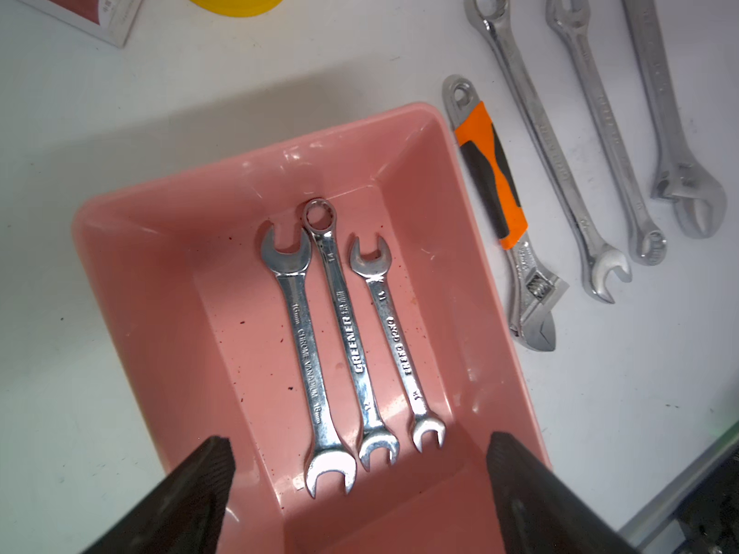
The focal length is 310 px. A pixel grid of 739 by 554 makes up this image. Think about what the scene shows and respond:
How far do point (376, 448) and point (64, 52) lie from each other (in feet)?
0.994

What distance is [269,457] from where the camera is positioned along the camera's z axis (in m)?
0.204

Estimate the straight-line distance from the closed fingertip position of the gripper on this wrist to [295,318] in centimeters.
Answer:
12.0

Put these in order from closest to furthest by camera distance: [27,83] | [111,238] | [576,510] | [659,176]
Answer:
[576,510], [111,238], [27,83], [659,176]

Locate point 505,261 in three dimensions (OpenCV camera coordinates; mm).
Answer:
(107, -12, 248)

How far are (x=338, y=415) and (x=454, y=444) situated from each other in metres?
0.091

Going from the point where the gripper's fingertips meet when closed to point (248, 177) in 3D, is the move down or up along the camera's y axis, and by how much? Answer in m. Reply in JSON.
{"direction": "up", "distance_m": 0.092}

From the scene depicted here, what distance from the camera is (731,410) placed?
0.307m

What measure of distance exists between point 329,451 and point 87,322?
0.166 meters

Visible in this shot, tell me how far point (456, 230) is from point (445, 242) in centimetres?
1.2

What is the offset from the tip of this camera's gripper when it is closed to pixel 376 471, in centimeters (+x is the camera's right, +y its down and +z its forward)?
(0.6, 7.9, 12.4)

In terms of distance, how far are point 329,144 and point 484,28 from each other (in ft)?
0.641

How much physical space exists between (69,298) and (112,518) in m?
0.127

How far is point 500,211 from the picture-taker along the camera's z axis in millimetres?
237

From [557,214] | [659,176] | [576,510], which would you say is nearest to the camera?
[576,510]

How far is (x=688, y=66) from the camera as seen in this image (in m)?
0.300

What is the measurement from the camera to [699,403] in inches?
11.73

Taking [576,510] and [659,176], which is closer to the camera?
[576,510]

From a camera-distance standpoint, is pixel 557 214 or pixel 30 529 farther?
pixel 557 214

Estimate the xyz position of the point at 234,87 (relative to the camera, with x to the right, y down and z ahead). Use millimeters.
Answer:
(-90, -117, 202)

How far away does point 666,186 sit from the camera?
11.06 inches

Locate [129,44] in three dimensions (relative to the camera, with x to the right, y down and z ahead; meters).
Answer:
(-0.149, -0.135, 0.187)

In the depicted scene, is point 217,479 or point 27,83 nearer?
point 217,479

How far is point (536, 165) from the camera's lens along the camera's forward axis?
10.00 inches

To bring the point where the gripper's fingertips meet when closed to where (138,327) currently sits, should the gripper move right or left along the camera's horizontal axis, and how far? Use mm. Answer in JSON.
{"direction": "left", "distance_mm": 95}

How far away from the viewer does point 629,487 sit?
278 millimetres

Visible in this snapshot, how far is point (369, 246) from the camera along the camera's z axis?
0.718 feet
